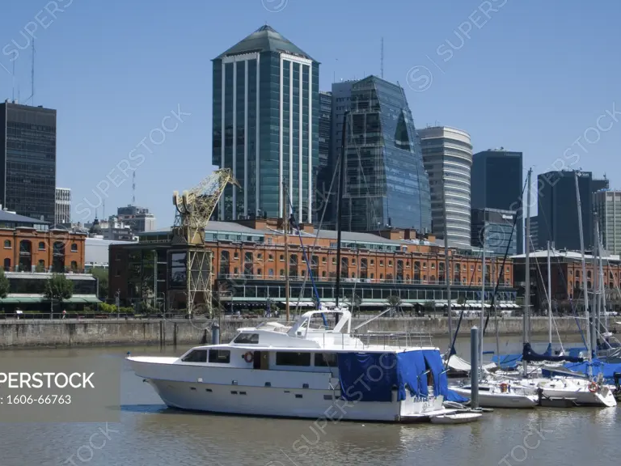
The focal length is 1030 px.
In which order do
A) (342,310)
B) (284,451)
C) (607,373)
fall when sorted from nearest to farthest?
(284,451) → (342,310) → (607,373)

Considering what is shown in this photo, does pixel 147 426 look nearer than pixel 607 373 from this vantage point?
Yes

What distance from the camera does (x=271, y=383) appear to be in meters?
45.7

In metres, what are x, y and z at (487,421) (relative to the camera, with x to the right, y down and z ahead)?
(8.14, 8.67, 47.23)

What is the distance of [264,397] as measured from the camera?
45905 millimetres

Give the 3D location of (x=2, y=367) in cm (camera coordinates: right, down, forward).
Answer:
(-2002, 877, 6774)

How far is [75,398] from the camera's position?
51915 millimetres

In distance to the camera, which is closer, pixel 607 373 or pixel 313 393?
pixel 313 393

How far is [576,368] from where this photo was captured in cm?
5754

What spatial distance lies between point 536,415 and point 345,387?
10.9 m

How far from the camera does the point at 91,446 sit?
41.2m

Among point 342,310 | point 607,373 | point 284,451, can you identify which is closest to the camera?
point 284,451

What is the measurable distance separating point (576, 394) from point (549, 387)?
136 centimetres

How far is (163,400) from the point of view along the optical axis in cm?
4915

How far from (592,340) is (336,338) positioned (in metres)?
21.7

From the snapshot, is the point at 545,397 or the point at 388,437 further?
the point at 545,397

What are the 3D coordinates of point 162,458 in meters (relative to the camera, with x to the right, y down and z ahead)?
(-5.54, 8.46, 38.95)

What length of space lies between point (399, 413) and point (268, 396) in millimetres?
5818

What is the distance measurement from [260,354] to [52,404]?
1170cm

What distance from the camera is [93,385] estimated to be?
56009 mm

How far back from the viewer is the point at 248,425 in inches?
1765

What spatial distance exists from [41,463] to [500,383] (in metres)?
24.5

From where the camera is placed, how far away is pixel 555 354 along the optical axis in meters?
63.3
